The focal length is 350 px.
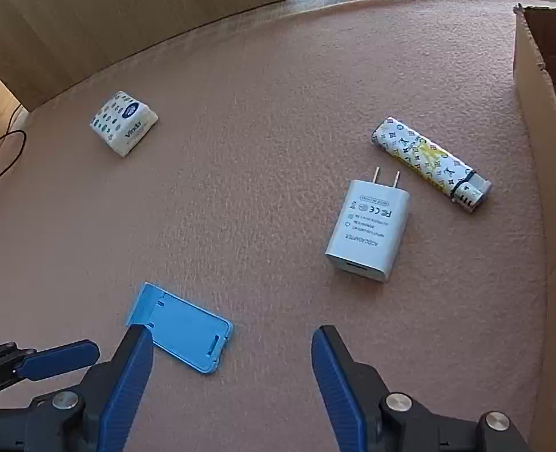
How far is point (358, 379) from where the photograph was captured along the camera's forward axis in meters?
0.088

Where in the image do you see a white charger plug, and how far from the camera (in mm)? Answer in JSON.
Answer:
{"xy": [367, 230], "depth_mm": 181}

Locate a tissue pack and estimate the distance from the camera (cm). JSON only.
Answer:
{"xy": [123, 122], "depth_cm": 31.1}

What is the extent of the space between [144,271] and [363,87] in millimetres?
223

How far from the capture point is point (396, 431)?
69mm

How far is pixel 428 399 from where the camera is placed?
0.152 m

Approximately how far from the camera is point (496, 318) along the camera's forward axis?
156 mm

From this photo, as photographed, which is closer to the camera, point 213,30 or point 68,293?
point 68,293

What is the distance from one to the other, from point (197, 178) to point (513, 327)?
0.805ft

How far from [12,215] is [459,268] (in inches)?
20.62

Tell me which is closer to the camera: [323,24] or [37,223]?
[323,24]

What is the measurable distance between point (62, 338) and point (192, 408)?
15.5 cm

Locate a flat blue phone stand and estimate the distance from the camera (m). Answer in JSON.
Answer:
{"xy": [181, 326], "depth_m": 0.219}

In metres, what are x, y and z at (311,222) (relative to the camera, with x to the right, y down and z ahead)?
(0.021, -0.002, 0.222)

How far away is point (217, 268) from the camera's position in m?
0.232

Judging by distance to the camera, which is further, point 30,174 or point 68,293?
point 30,174

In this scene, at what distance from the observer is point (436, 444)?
0.201ft

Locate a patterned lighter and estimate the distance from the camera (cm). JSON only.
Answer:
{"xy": [428, 163], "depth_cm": 19.7}

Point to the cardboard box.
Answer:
[551,212]

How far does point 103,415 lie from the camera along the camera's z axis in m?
0.064

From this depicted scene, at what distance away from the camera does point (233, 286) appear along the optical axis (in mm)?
222

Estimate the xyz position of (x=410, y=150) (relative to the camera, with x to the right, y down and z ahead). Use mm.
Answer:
(83, -47, 205)
